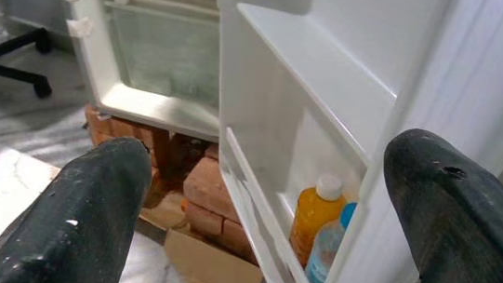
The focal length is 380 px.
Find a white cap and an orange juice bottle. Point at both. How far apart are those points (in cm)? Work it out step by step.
White cap: at (328, 187), depth ≈ 46.4 cm
Orange juice bottle: at (320, 204), depth ≈ 46.8 cm
Gap in the image plane ≈ 2.3 cm
Depth gap = 46.8 - 46.4 = 0.4 cm
Distance = √(gap in the image plane² + depth gap²) = √(2.3² + 0.4²) = 2.3 cm
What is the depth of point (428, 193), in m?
0.078
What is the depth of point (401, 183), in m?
0.091
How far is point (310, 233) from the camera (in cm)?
47.5
